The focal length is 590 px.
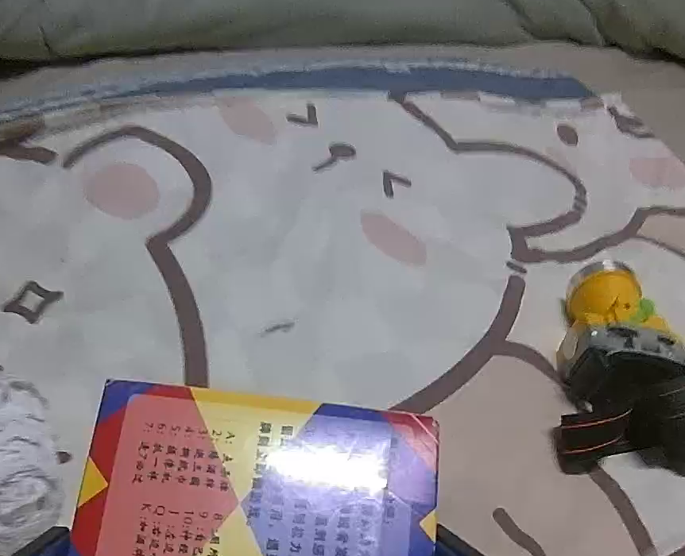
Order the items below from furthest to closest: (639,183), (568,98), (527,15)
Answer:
(527,15) > (568,98) > (639,183)

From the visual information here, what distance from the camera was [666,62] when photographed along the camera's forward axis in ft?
2.713

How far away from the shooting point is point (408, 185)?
40.9 centimetres

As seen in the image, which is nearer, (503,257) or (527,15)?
(503,257)

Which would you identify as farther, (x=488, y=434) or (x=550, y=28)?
(x=550, y=28)

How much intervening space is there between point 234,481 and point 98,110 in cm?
33.7

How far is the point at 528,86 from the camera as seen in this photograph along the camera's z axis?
1.889ft

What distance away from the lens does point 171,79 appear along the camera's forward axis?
18.97 inches

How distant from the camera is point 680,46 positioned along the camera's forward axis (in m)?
0.788

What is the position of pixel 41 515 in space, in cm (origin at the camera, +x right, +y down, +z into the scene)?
(-12.0, 9.3, 20.2)

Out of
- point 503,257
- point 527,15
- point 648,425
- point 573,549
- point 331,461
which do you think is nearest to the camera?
point 331,461

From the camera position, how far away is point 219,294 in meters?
0.317

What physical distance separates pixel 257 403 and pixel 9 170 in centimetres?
31.1

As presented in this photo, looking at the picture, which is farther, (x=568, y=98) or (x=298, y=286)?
(x=568, y=98)

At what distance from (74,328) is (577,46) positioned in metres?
0.756

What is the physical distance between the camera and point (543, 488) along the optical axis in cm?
26.4

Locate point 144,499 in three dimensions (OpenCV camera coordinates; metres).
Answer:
(-0.045, 0.050, 0.123)

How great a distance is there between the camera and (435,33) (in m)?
0.642

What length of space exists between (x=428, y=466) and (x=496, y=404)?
170 millimetres

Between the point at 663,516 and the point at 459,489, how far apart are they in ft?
0.399

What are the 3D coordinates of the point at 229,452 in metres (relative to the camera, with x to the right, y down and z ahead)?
(-0.026, 0.041, 0.133)

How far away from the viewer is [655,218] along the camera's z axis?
1.509ft

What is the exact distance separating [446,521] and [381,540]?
0.439 feet
